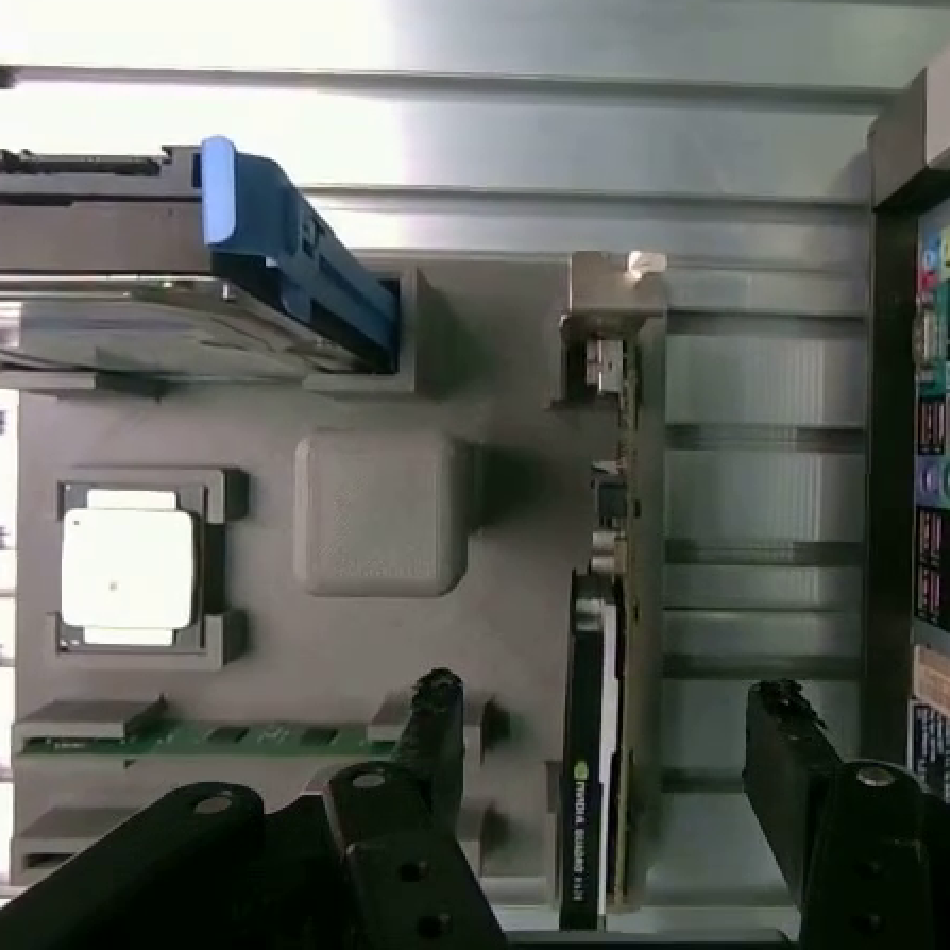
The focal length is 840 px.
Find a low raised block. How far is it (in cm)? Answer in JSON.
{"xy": [379, 513], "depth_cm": 14.3}
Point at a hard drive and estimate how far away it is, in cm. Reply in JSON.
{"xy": [105, 294], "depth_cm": 14.0}
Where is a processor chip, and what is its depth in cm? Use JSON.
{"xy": [126, 572], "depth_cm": 26.4}
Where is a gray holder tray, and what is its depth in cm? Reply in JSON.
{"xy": [509, 417], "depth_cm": 28.4}
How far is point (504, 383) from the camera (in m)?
0.284
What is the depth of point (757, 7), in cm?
29.1
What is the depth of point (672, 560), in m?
0.290
